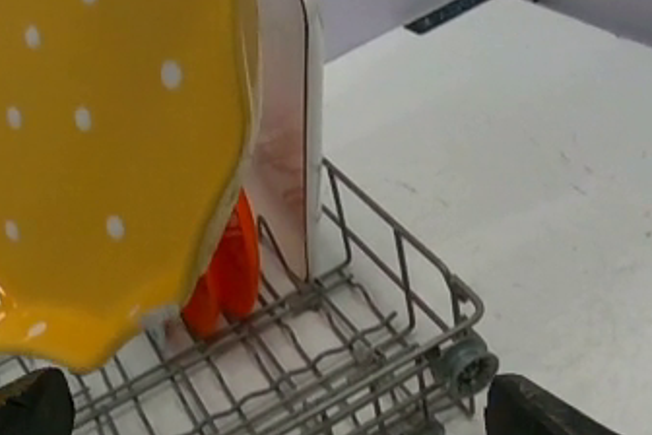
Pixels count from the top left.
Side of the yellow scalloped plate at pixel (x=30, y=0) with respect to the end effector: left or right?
Left
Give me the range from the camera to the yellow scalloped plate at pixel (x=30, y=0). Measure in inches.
9.1 inches
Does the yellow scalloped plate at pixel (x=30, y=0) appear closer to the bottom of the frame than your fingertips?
No
